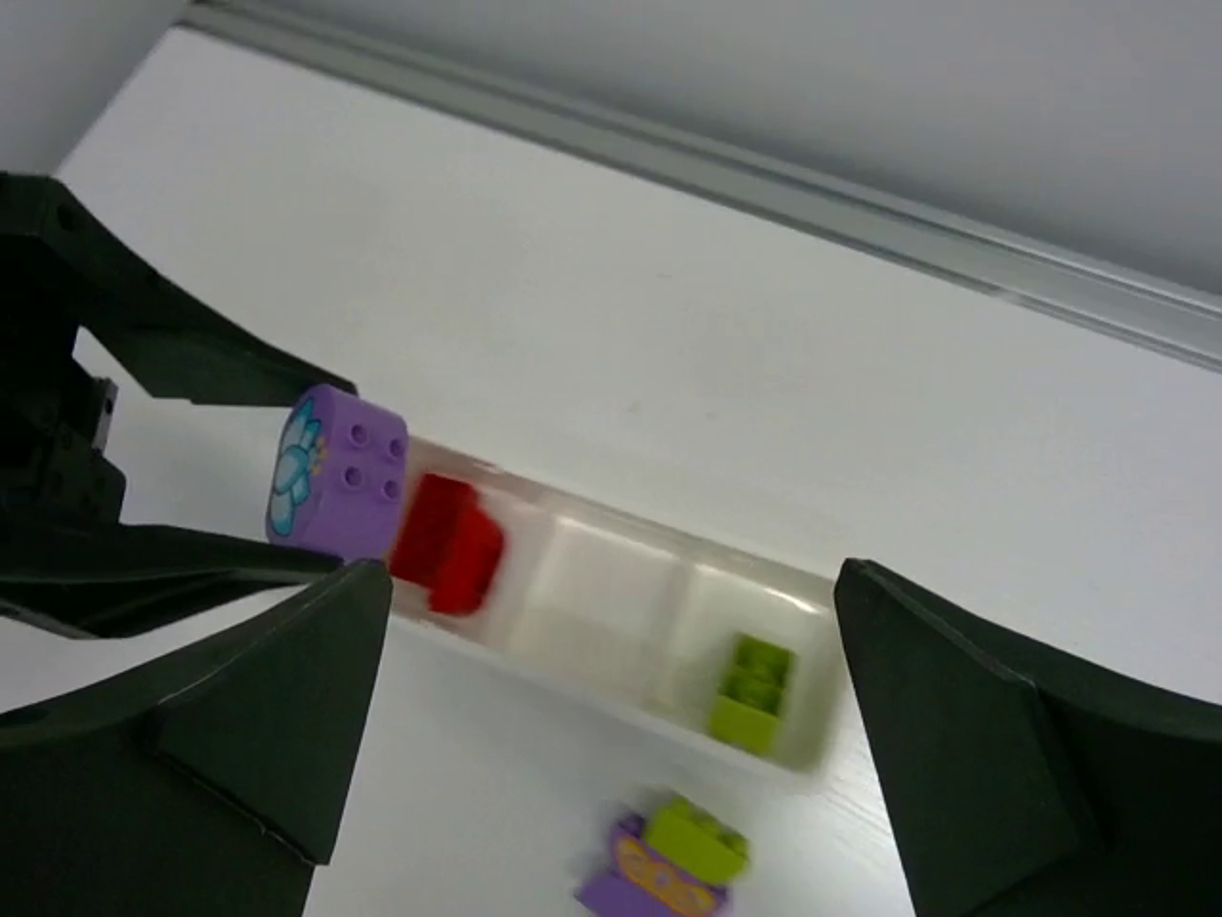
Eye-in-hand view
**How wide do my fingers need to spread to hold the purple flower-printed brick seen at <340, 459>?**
46 millimeters.

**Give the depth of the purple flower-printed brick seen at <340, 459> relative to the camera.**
260 millimeters.

